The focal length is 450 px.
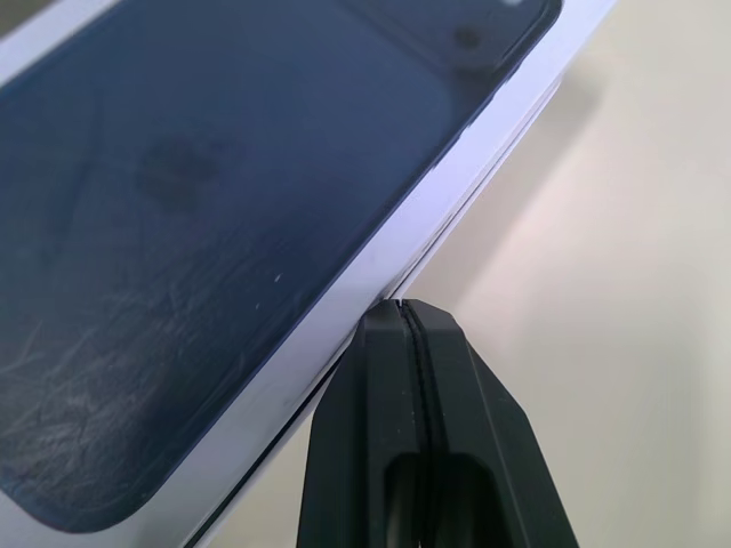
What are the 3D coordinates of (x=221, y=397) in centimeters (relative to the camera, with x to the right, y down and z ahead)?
(-2.6, 2.3, 8.4)

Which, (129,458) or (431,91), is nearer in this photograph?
(129,458)

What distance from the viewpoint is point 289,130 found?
103 millimetres

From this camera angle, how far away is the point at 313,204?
99mm

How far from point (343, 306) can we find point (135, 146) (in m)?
0.06

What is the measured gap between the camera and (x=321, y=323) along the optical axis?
3.40 inches

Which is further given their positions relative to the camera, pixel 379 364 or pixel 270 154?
pixel 270 154

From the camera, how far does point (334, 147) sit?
0.10m

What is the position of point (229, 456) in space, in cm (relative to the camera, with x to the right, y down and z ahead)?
(-2.3, 3.3, 8.0)

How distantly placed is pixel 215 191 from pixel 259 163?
0.038ft

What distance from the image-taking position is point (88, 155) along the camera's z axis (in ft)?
0.32

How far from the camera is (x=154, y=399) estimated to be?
0.08 metres

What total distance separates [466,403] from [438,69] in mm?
80

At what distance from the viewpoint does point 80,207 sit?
94 mm

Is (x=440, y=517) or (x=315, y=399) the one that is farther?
(x=315, y=399)

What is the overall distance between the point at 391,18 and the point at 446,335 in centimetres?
8.3

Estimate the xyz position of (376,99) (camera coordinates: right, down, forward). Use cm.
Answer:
(0.4, -4.1, 10.6)

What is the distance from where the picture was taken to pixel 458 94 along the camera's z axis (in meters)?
0.10

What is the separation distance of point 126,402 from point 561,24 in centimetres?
12.9

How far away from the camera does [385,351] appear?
2.86 inches
